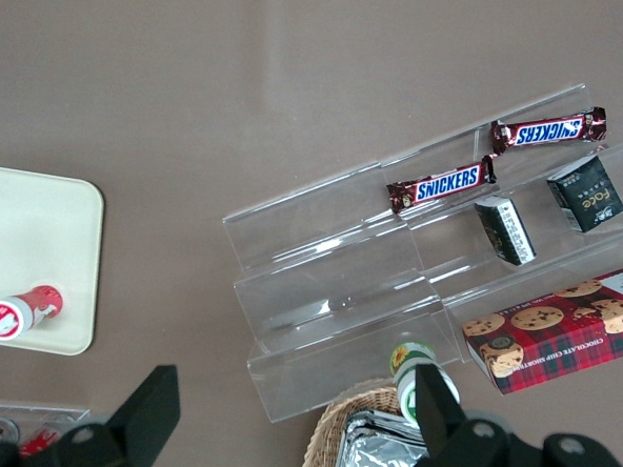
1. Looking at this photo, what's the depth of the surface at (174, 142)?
Depth: 58.1 cm.
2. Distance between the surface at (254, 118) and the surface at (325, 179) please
Just about 12.9 cm.
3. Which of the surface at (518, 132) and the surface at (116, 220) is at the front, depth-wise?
the surface at (518, 132)
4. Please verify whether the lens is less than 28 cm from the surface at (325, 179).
no
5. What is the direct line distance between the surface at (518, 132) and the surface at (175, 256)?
They're about 48.9 cm apart.
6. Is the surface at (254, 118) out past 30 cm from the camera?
yes
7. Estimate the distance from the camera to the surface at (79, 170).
That's 59.2 cm.
